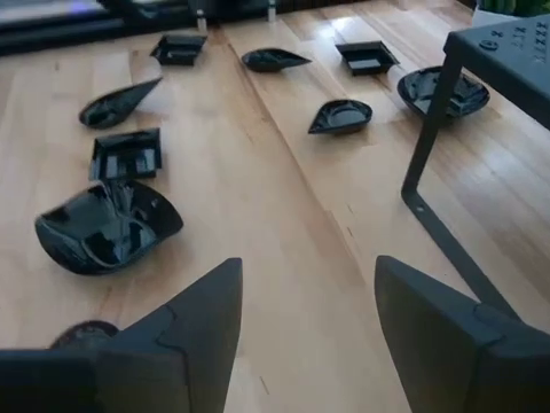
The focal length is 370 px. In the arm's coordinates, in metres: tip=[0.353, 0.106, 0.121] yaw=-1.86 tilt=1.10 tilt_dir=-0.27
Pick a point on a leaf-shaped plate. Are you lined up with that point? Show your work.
Leaf-shaped plate: at (108, 110)
Spot straight below the gripper: (305, 403)
Offset right in the picture ≈ -0.194 m
Offset up in the picture ≈ 0.279 m
Picture right, in the arm's axes = (cos(yaw), sin(yaw)) = (cos(-1.86), sin(-1.86)) = (-0.285, -0.958)
Picture up, in the arm's axes = (-sin(yaw), cos(yaw)) = (0.958, -0.285)
Move = offset right · picture right + offset up · picture up = -0.194 · (-0.285, -0.958) + 0.279 · (0.958, -0.285) = (0.323, 0.106) m
New position = tip + move = (0.353, 0.106) + (0.323, 0.106) = (0.676, 0.212) m
Distance to move = √(0.323² + 0.106²) = 0.340 m
Lined up (within 0.02 m)? 0.340 ≥ 0.02, so no
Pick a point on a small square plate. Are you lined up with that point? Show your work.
Small square plate: at (125, 158)
Spot straight below the gripper: (305, 403)
Offset right in the picture ≈ -0.156 m
Offset up in the picture ≈ 0.205 m
Picture right, in the arm's axes = (cos(yaw), sin(yaw)) = (cos(-1.86), sin(-1.86)) = (-0.285, -0.958)
Picture up, in the arm's axes = (-sin(yaw), cos(yaw)) = (0.958, -0.285)
Move = offset right · picture right + offset up · picture up = -0.156 · (-0.285, -0.958) + 0.205 · (0.958, -0.285) = (0.241, 0.091) m
New position = tip + move = (0.353, 0.106) + (0.241, 0.091) = (0.594, 0.197) m
Distance to move = √(0.241² + 0.091²) = 0.258 m
Lined up (within 0.02 m)? 0.258 ≥ 0.02, so no
